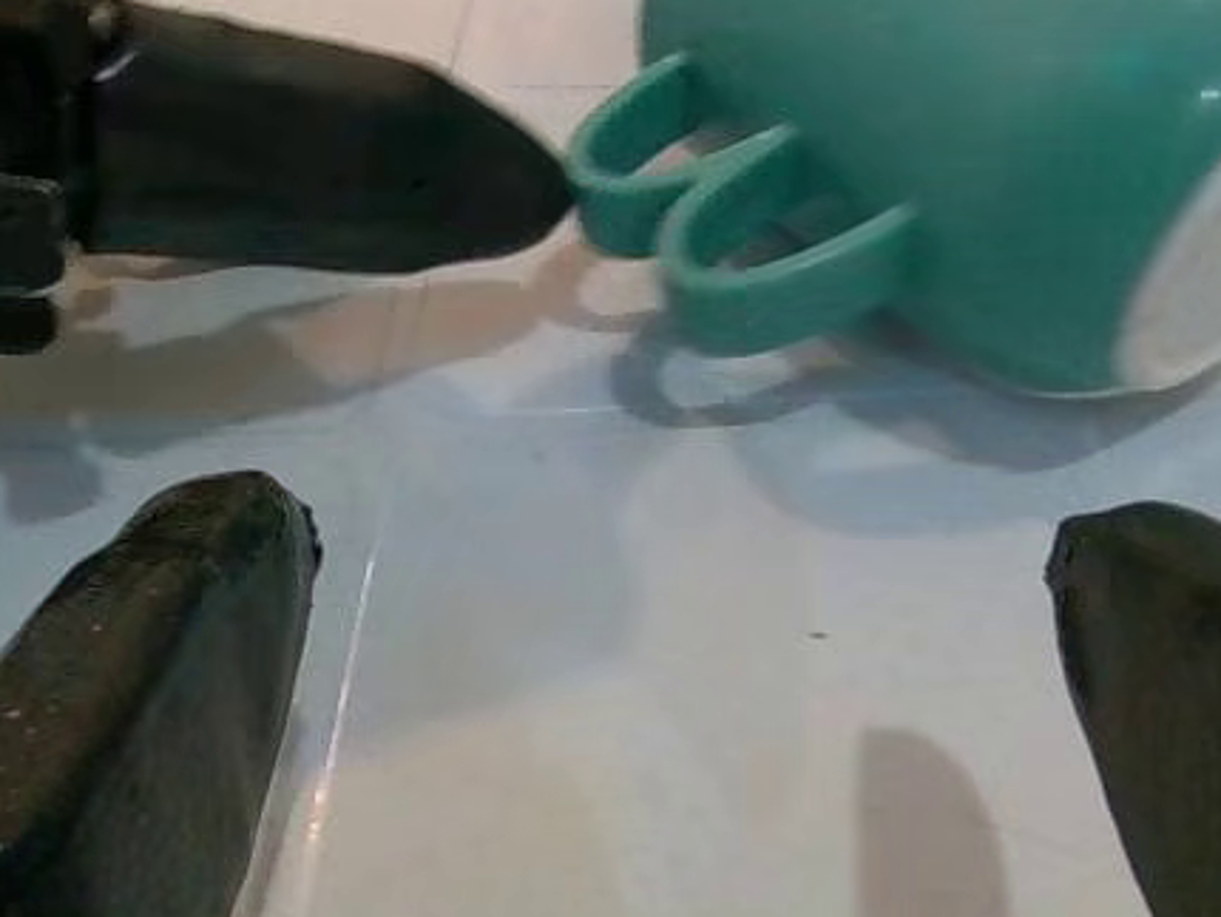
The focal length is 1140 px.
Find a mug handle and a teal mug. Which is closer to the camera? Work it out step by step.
Mug handle: at (807, 293), depth ≈ 15.3 cm
Teal mug: at (1097, 66), depth ≈ 13.1 cm
Depths: 13.1 < 15.3
Answer: teal mug
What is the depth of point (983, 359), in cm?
16.3
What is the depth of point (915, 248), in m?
0.153
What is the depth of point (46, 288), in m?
0.130
